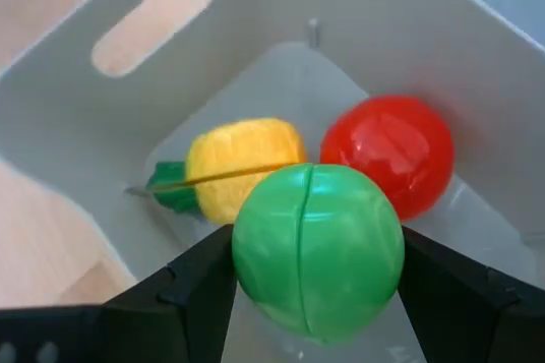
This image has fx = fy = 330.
From the image, the width of the round green toy fruit is estimated at 4.3 centimetres.
Of the red ball and the round green toy fruit, the one sitting further away is the red ball.
